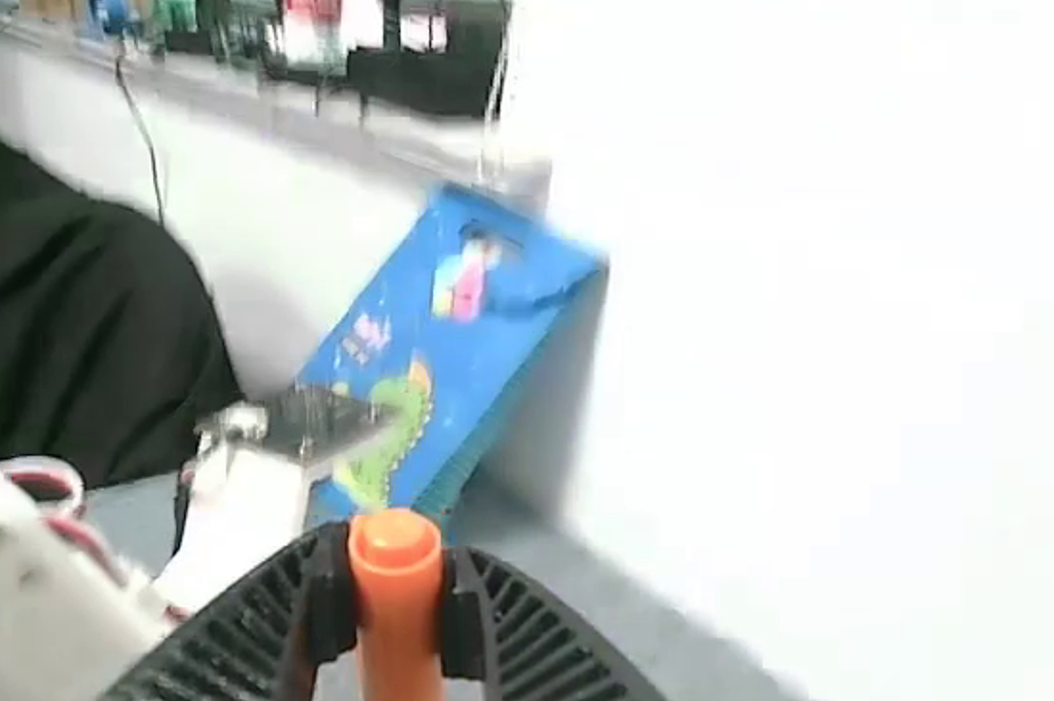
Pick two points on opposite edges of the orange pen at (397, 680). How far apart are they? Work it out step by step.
Physical size: about 1.2 cm
Edges: (362, 681), (441, 680)
Apparent size = sqrt((441 - 362)^2 + (681 - 680)^2) = 79 px
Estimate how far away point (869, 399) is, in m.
0.502
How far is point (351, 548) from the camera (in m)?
0.121
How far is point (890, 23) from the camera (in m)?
0.470
